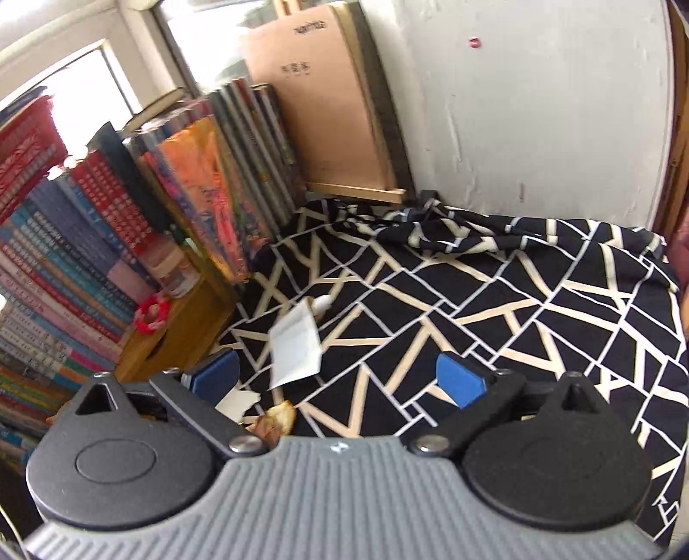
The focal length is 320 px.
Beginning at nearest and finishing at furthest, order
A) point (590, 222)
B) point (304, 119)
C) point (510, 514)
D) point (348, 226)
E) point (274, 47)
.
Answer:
point (510, 514) → point (590, 222) → point (274, 47) → point (304, 119) → point (348, 226)

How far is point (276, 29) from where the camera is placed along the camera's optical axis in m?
0.306

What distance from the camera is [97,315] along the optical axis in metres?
0.312

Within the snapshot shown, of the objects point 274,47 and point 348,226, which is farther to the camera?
point 348,226

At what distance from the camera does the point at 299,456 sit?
5.3 centimetres

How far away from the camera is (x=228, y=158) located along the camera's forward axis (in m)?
0.381

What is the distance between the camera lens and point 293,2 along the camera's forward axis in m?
0.282

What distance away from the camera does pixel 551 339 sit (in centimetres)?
26.5

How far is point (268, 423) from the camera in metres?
0.287

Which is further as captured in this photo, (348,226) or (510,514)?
(348,226)

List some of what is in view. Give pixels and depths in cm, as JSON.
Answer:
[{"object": "patterned cloth", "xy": [517, 310], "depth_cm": 30.4}]

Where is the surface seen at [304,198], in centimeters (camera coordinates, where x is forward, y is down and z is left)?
(48.1, -12.0, 5.7)

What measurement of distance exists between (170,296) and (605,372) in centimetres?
49.6

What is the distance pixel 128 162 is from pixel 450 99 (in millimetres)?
381

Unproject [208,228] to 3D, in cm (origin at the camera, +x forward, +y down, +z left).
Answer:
(37.5, -6.0, 16.7)

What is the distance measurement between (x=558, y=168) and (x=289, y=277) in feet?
1.226

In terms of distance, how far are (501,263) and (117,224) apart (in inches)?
18.61

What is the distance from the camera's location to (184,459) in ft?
0.161
